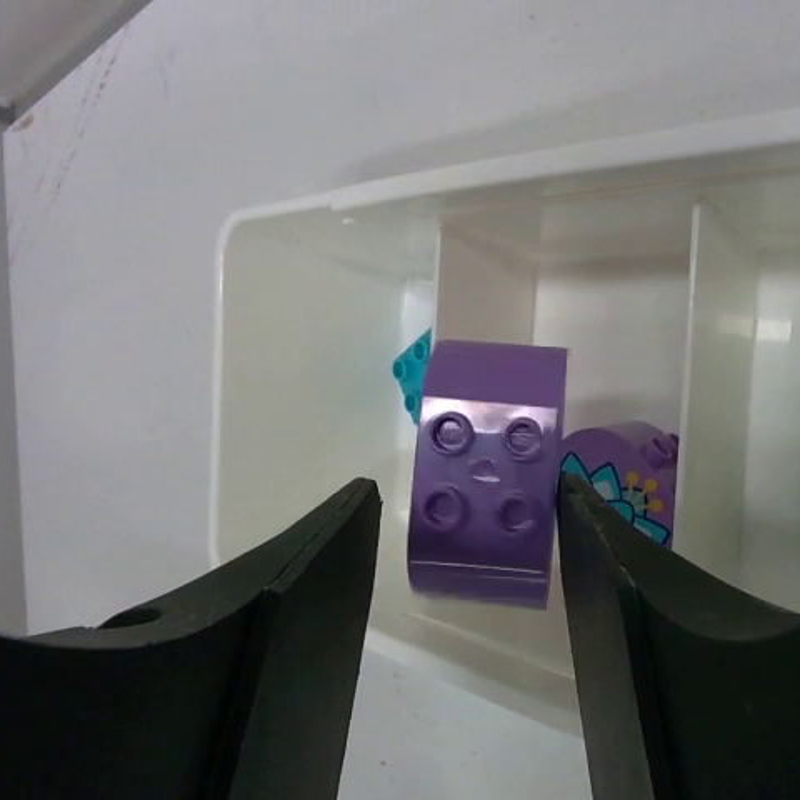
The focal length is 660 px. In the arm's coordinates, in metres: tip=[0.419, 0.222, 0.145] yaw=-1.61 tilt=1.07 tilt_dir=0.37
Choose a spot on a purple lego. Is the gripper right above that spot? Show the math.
Purple lego: pixel (492, 417)
Spot straight below the gripper: (466, 489)
Error right in the image ≈ 0.011 m
Error up in the image ≈ 0.016 m
Image right, in the arm's axes = (cos(yaw), sin(yaw)) = (cos(-1.61), sin(-1.61)) = (-0.039, -0.999)
Image up, in the arm's axes = (-sin(yaw), cos(yaw)) = (0.999, -0.039)
Move = error right × image right + error up × image up = 0.011 × (-0.039, -0.999) + 0.016 × (0.999, -0.039) = (0.016, -0.012) m
New position = tip + move = (0.419, 0.222) + (0.016, -0.012) = (0.435, 0.210) m
Distance to move = √(0.016² + (-0.012)²) = 0.02000 m
Lined up (within 0.02 m)? 0.02000 ≥ 0.02, so no
